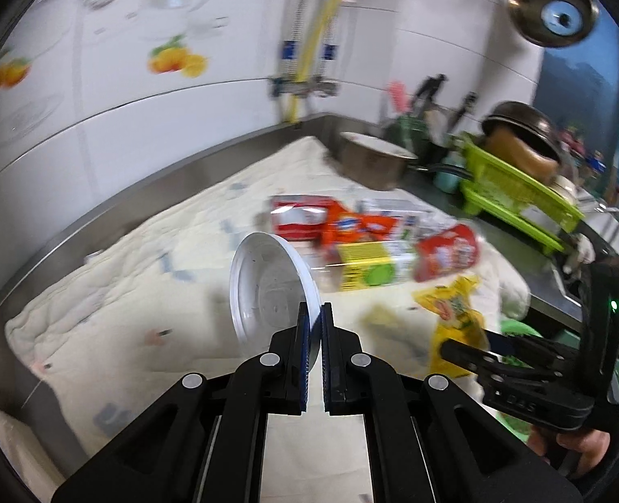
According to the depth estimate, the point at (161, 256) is 30.6 cm from the camera.
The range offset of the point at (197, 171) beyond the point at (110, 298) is 9.9 cm.
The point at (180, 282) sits 29.6 cm from the camera.
